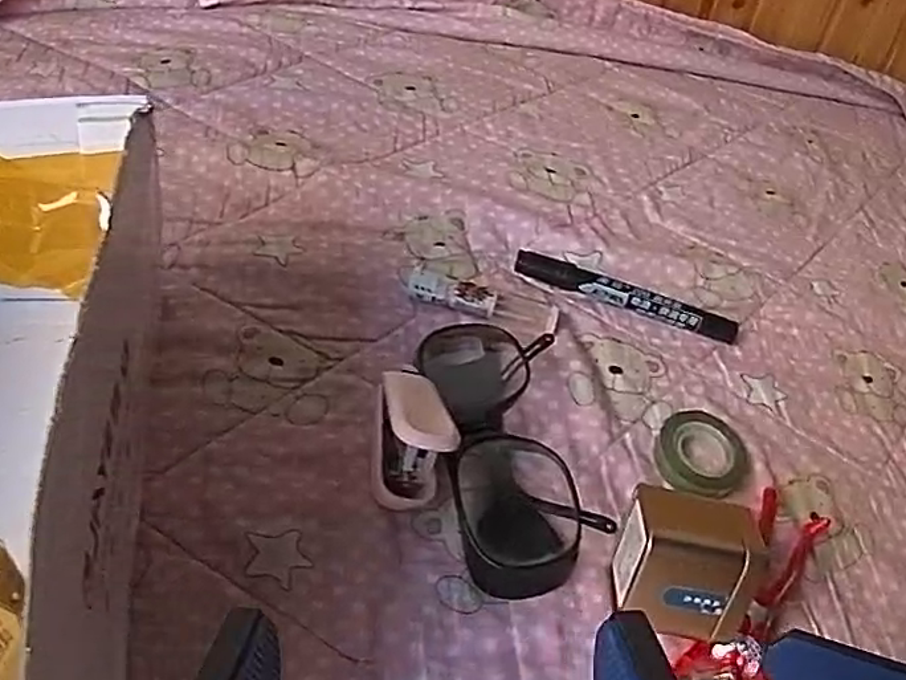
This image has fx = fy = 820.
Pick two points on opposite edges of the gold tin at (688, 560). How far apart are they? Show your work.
Real size ~ 5.8 cm
Edges: (673, 638), (702, 496)
Size in pixels = sqrt((702 - 673)**2 + (638 - 496)**2) = 145 px
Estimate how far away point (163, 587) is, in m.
0.306
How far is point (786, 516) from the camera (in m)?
0.375
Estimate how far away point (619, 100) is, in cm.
60.2
